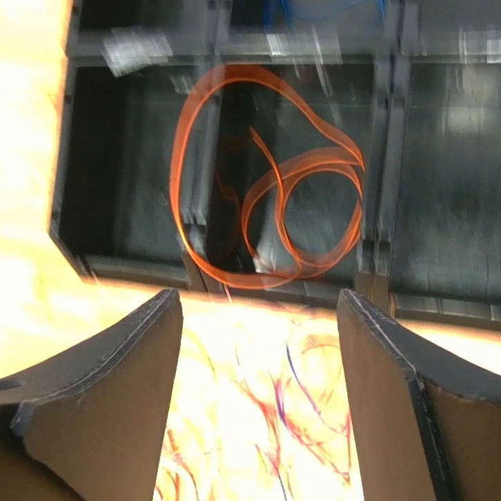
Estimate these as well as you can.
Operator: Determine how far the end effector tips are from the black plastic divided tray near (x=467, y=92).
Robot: ~10.4 in
